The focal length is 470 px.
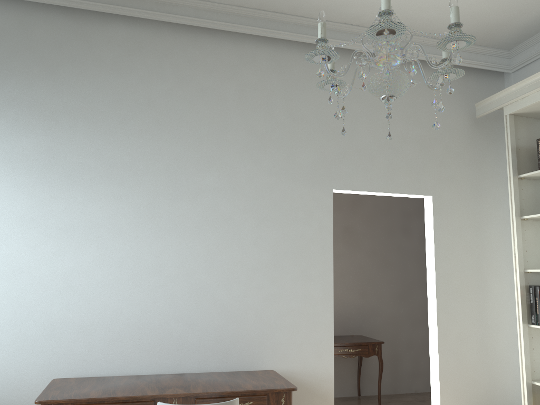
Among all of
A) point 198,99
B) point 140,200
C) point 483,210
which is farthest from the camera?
point 483,210

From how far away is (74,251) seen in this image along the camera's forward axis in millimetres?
3152

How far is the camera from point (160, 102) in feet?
11.3

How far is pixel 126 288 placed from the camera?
3205 mm

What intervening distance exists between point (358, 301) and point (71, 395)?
3.53m

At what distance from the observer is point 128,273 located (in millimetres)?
3223

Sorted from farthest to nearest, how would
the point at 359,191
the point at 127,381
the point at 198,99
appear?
the point at 359,191, the point at 198,99, the point at 127,381

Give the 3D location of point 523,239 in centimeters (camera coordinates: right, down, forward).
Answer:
(198, 29, 364)

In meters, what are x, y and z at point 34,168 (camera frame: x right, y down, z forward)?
(-1.59, -0.23, 3.16)

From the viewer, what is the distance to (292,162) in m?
3.66

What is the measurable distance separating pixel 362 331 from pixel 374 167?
2310 millimetres

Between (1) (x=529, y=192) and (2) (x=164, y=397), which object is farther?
(1) (x=529, y=192)

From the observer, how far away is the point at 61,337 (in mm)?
3058

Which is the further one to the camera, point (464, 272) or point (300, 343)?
point (464, 272)

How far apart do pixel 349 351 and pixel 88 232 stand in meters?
2.83

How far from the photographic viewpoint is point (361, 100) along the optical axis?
3.90 metres

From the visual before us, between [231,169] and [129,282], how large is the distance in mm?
1092

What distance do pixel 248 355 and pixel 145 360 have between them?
0.72 m

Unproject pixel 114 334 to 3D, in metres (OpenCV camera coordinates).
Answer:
(-1.04, 0.88, 3.15)

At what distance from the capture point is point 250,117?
362 cm

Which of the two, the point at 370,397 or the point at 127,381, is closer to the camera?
the point at 127,381

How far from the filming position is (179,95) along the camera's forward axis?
3.50 metres

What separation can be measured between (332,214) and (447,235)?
3.43 ft
